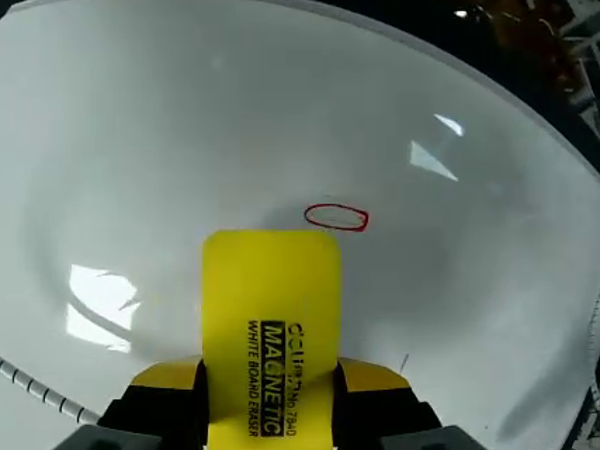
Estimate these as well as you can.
Q1. Depth check: which is nearer the camera, the yellow eraser near column 271, row 310 or the spot at column 97, row 281?
A1. yellow eraser near column 271, row 310

Q2. Looking at this photo, what's the depth of the spot at column 118, row 156? (Unit: cm) Just the number.
A2. 14.9

Q3. Does the spot at column 37, row 196 lie beyond 30 centimeters of the camera? Yes or no?
A3. No.

Q4. Give the depth of the spot at column 381, row 33 relative to the camera. (Unit: cm) Just the number.
A4. 18.8

Q5. does the spot at column 170, row 30 sit further than 40 centimeters away from the lens
Yes or no?
A5. No.

Q6. Tell me how far into the scene the spot at column 165, row 56 sits, measured from the camera. (Unit: cm) Just the number.
A6. 15.8

Q7. Where along the depth axis is the spot at column 323, row 34, counting from the camera? (Unit: cm) Just the number.
A7. 17.9

Q8. Quick check: how far is the spot at column 323, row 34 from the yellow eraser near column 271, row 310? (Unit: cm) Just the number.
A8. 18.7

